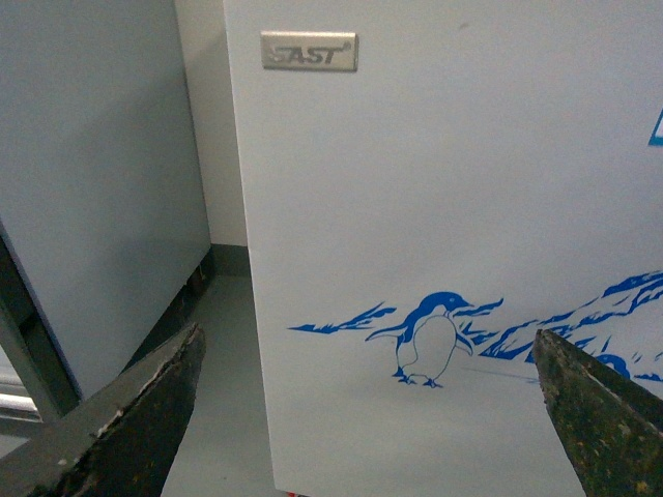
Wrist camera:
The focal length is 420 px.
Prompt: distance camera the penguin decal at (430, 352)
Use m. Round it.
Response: I'd say 0.42 metres.

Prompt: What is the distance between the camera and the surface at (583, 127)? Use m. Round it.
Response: Roughly 0.29 metres.

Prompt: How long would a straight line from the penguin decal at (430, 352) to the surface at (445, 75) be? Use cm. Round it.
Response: Looks like 26 centimetres.

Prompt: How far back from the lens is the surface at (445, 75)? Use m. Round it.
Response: The surface at (445, 75) sits about 0.29 metres away.

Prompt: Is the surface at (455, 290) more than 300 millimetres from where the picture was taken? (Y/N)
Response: Y

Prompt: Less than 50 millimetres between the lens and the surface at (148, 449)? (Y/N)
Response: N

